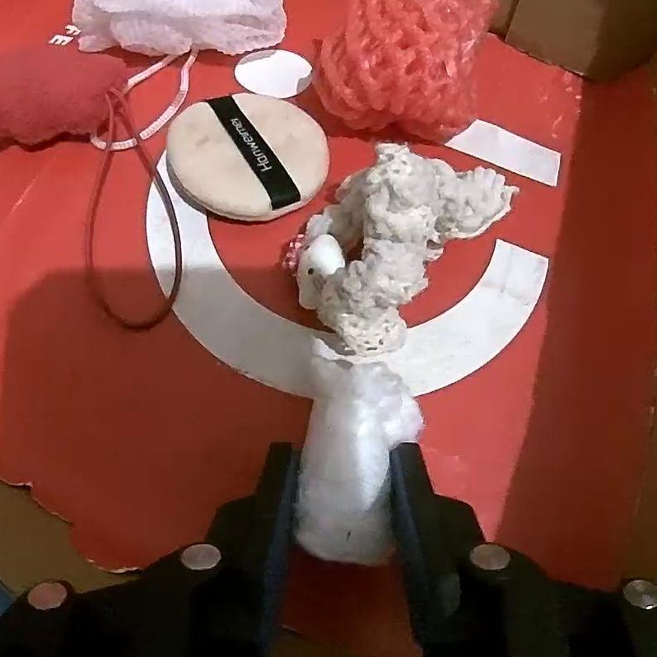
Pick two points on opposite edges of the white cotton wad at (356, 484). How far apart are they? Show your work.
Real size ≈ 4.6 cm
Edge pixels: (347, 562), (371, 362)
Size in the image = sqrt((371 - 347)^2 + (562 - 362)^2) = 201 px
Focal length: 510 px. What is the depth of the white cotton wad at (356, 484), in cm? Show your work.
Depth = focal length * real size / size in the image = 510 * 4.6 / 201 = 11.7 cm
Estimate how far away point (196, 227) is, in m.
0.154
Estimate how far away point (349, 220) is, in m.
0.142
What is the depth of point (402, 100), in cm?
14.7
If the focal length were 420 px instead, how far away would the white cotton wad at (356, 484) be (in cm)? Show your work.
Depth = focal length * real size / size in the image = 420 * 4.6 / 201 = 9.6 cm
